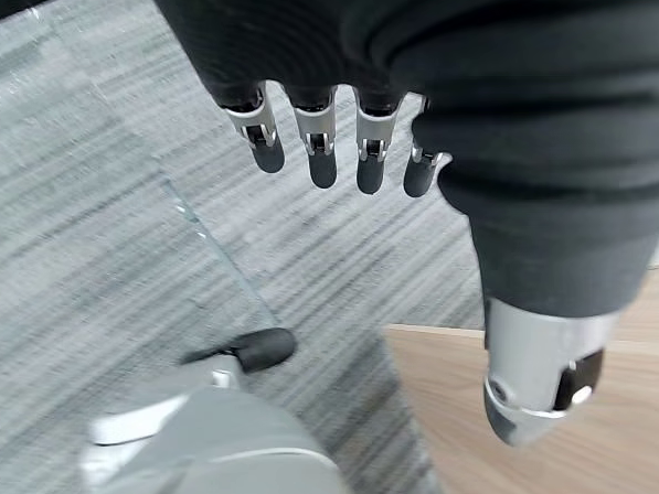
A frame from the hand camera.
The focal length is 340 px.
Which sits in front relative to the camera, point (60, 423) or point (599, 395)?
point (599, 395)

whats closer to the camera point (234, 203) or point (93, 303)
point (93, 303)

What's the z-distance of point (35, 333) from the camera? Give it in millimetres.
approx. 505 millimeters

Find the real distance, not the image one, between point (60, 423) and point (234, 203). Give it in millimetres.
approx. 409 millimeters

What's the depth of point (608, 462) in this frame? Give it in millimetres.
approx. 245 millimeters

